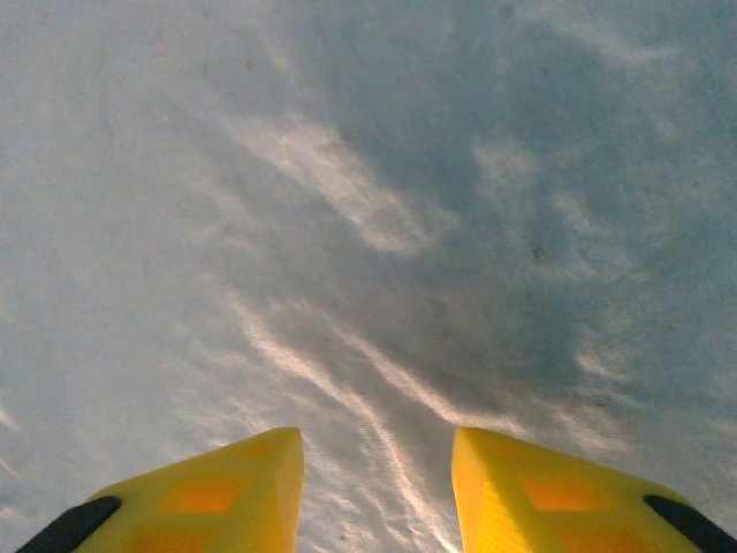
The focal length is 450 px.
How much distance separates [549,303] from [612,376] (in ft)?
0.067

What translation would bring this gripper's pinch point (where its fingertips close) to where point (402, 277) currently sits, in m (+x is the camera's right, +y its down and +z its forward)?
(0.007, -0.036, 0.019)

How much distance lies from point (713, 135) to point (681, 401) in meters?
0.052

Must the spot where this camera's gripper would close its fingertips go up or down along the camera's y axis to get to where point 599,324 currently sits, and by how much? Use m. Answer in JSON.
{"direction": "up", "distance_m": 0.025}

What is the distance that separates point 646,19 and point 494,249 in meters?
0.049

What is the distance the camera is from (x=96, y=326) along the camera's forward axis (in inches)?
7.10

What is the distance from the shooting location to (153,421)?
18.2cm

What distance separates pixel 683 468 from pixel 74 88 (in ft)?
0.653

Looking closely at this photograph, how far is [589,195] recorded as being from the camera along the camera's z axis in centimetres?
8.8

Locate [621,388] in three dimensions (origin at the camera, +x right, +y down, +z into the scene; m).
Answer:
(0.054, 0.023, 0.097)

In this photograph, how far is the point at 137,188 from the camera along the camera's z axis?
0.145m

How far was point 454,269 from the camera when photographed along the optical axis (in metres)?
0.105

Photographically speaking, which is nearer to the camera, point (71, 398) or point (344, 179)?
point (344, 179)

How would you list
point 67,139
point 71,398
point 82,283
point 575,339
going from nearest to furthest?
1. point 575,339
2. point 67,139
3. point 82,283
4. point 71,398

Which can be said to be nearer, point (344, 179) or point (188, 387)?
point (344, 179)

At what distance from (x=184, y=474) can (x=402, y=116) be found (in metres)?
0.082

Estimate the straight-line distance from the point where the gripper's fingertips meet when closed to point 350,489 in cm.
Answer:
5.9

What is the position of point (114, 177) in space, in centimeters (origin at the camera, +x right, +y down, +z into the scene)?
(-8.5, -3.4, 14.9)

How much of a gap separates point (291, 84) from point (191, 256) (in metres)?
0.065

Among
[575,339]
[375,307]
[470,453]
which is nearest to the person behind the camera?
[470,453]

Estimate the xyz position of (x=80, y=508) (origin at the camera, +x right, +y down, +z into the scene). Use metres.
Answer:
(-0.040, 0.031, 0.061)

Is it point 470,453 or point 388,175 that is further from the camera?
point 388,175

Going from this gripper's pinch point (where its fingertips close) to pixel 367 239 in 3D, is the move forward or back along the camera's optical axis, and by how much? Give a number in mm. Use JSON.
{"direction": "forward", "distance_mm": 20}

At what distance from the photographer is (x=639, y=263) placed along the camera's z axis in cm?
8.8

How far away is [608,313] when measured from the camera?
93 millimetres

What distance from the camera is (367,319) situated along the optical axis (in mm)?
120

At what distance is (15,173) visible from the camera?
6.83 inches
